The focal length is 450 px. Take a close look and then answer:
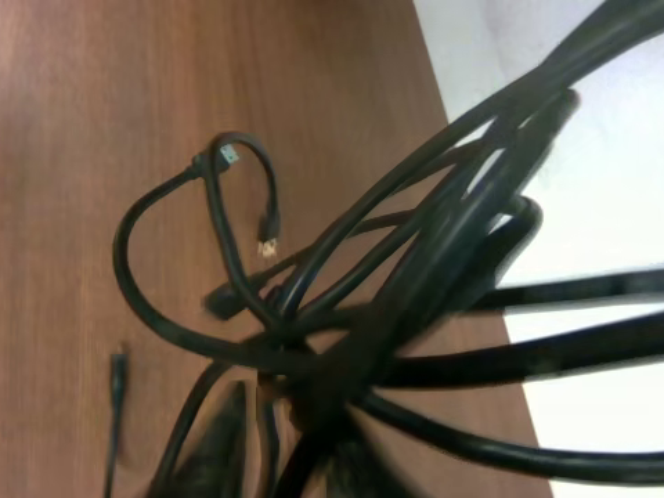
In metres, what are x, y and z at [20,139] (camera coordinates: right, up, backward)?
(-0.265, 0.094, -0.356)

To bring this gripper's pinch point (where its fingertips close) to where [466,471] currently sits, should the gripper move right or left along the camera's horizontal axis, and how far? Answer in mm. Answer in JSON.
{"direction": "right", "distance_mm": 170}

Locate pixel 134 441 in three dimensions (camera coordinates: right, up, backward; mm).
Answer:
(-155, -152, -339)

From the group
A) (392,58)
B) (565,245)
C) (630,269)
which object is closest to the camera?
(630,269)

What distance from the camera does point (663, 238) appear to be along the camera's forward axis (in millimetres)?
567

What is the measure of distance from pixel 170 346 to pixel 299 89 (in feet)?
1.252

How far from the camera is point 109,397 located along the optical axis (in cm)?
33.8

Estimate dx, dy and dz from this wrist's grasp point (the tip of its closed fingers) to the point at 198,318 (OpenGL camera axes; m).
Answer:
(-0.115, -0.030, -0.311)

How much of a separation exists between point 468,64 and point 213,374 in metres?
0.669

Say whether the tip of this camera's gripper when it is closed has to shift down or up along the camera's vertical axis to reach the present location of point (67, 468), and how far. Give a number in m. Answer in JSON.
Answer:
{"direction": "down", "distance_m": 0.124}

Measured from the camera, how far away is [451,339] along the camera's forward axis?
61.6cm

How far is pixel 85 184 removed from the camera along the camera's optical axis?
1.243 ft

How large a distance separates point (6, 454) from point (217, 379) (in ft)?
0.539

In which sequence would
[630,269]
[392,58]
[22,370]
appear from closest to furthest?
[22,370]
[630,269]
[392,58]

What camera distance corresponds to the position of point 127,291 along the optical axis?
1.222 feet

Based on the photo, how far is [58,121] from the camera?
1.253ft

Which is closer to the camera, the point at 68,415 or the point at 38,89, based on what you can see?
the point at 68,415

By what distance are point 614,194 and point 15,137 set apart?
26.70 inches

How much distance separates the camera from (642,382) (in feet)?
1.884

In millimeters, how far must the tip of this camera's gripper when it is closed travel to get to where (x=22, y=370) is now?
309

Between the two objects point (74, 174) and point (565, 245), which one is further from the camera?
point (565, 245)

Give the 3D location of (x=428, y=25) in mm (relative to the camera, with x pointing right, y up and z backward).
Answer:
(178, 421, -859)

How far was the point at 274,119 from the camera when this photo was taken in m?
0.549

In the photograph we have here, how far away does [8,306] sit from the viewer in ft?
1.031

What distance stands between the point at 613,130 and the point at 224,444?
690 millimetres

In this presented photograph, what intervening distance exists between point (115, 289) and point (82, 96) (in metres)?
0.191

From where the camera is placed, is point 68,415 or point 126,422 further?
point 126,422
